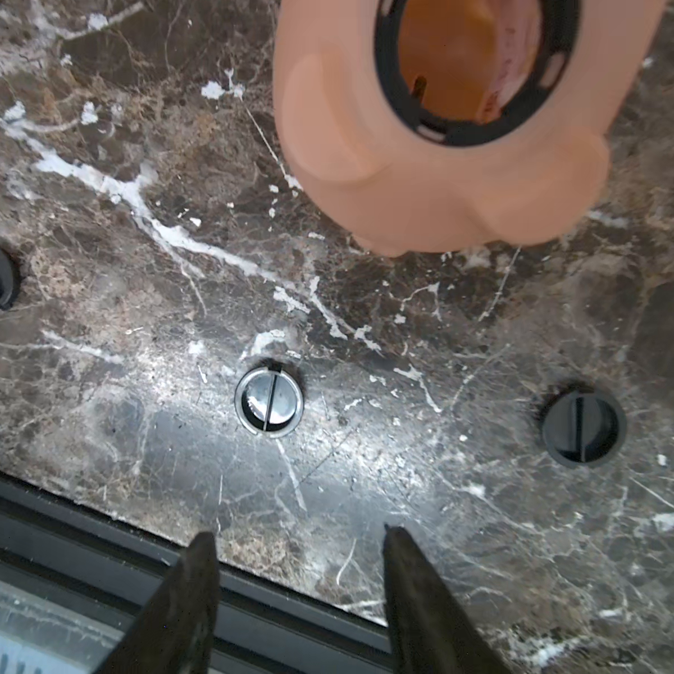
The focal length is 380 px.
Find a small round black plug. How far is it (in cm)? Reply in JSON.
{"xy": [268, 402], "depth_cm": 19.7}
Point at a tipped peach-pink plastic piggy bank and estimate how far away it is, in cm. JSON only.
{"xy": [435, 174], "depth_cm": 9.2}
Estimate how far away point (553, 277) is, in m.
0.178
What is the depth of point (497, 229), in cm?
9.2
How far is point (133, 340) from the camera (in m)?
0.200
